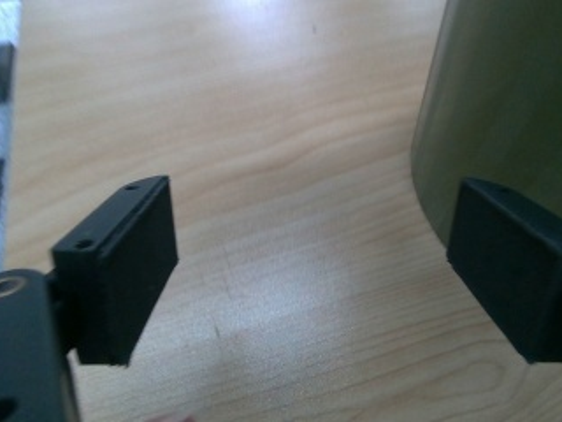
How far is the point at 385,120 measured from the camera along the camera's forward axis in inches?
7.81

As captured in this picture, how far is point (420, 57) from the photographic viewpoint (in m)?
0.224

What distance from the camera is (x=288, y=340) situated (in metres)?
0.142

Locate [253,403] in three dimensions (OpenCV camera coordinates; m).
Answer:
(-0.009, 0.066, 0.131)

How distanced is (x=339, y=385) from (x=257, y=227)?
0.071 metres

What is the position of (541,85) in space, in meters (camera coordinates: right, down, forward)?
(0.066, -0.032, 0.094)

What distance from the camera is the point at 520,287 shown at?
7.9 centimetres

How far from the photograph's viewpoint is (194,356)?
0.461 feet

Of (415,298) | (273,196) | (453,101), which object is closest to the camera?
(453,101)

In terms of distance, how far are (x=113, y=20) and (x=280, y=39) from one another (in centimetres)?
11.5

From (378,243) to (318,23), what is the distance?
16.1 centimetres

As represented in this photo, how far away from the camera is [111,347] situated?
0.247ft

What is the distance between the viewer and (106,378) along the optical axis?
138mm

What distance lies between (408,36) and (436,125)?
12.6cm

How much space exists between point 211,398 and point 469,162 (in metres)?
0.116

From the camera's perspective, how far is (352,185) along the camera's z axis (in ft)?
0.583

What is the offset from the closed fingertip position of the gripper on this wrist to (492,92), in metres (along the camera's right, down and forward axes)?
(0.053, -0.030, 0.000)

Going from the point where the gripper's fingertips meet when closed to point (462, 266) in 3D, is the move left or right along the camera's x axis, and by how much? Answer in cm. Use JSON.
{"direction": "right", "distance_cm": 4.1}

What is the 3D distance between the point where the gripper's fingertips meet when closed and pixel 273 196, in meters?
0.070

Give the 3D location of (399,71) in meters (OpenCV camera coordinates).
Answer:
(0.069, -0.081, 0.218)

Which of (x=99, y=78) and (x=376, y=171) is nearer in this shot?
(x=376, y=171)

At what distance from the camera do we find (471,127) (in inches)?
4.16

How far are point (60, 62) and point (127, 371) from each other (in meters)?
0.195

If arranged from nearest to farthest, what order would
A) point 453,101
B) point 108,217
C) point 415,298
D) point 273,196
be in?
point 108,217, point 453,101, point 415,298, point 273,196

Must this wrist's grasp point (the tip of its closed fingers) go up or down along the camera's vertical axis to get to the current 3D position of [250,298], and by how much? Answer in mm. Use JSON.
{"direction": "down", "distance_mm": 39}

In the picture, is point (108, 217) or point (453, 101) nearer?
point (108, 217)

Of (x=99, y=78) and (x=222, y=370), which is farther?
(x=99, y=78)
